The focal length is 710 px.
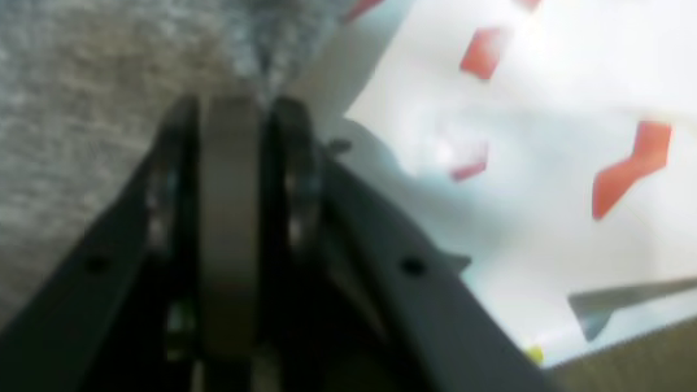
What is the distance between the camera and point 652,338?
15.2 cm

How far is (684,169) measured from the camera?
0.141m

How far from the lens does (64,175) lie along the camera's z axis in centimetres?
12.2

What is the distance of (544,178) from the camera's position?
0.141 metres

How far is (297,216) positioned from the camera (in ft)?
0.297

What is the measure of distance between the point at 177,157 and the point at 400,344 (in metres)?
0.041

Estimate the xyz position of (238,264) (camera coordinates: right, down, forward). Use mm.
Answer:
(-14, 9, 89)

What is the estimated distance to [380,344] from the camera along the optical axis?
75mm

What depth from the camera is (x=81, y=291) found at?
0.248 feet

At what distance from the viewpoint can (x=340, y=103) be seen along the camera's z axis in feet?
0.450

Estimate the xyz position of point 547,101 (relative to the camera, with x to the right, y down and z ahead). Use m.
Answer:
(0.035, -0.017, 0.137)

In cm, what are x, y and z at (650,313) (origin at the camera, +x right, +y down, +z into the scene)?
(5.7, 2.3, 14.5)

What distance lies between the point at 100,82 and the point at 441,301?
0.074 meters

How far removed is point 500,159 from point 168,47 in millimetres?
65

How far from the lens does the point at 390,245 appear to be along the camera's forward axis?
0.285 ft

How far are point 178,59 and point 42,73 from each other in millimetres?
25
